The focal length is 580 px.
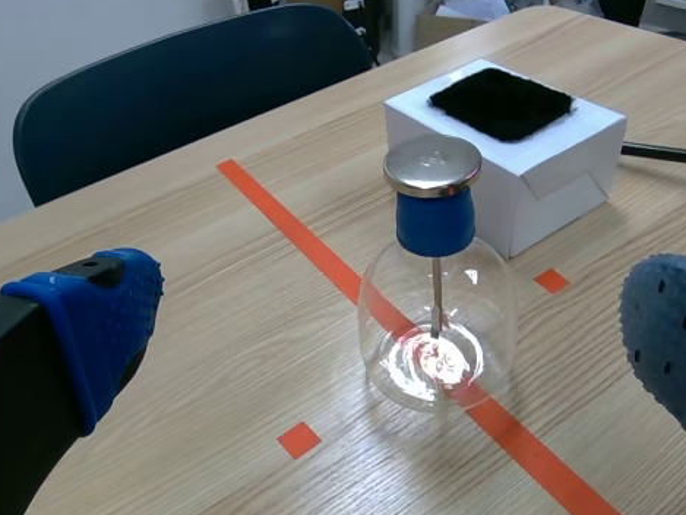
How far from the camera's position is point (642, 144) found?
50.6 centimetres

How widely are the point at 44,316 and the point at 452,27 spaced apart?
2423mm

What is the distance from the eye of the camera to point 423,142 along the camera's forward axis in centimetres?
28.8

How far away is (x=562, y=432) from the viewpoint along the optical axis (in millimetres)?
330

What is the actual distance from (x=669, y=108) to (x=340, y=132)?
334 millimetres

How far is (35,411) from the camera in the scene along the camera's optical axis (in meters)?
0.081

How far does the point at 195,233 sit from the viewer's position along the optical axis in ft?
1.677

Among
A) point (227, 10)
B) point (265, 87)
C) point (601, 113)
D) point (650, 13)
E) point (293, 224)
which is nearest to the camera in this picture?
point (601, 113)

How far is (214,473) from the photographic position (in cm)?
33.2

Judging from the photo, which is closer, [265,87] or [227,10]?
[265,87]

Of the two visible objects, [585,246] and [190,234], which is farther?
[190,234]

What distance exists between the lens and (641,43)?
0.705 metres

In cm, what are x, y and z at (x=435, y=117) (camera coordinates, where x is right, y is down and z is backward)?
(7.3, -11.1, -46.5)

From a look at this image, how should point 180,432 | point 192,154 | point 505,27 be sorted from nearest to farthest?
point 180,432 < point 192,154 < point 505,27

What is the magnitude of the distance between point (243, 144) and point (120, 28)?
107.9cm

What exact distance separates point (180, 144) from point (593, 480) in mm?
569

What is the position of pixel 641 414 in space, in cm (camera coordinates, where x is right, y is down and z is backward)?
(17.5, 9.2, -33.4)

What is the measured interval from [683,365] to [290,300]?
35.6 cm

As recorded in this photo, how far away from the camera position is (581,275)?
42.4 cm

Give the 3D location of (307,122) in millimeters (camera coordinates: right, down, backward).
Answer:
(-39, -150, -645)

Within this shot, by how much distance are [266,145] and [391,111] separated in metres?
0.172

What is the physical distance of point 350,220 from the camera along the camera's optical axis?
503 mm

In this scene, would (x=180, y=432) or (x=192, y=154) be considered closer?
(x=180, y=432)
